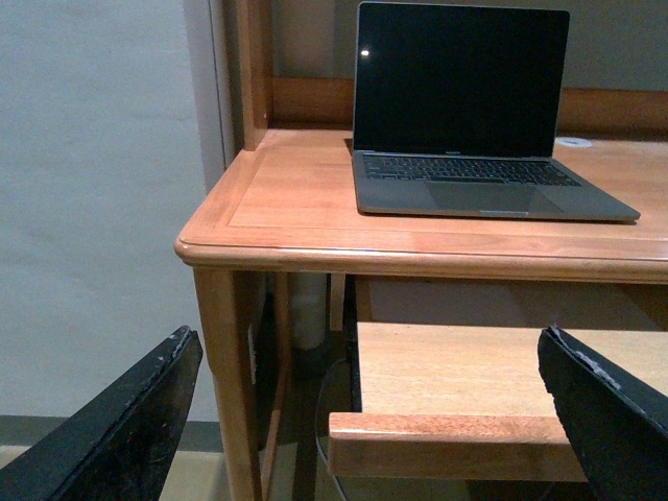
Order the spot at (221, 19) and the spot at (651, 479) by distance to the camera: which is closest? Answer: The nearer one is the spot at (651, 479).
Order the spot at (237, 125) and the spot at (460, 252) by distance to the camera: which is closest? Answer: The nearer one is the spot at (460, 252).
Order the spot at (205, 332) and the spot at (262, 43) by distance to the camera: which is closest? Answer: The nearer one is the spot at (205, 332).
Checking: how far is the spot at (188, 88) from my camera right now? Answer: The spot at (188, 88) sits about 0.579 metres away.
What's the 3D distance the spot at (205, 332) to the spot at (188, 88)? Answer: 0.353 metres
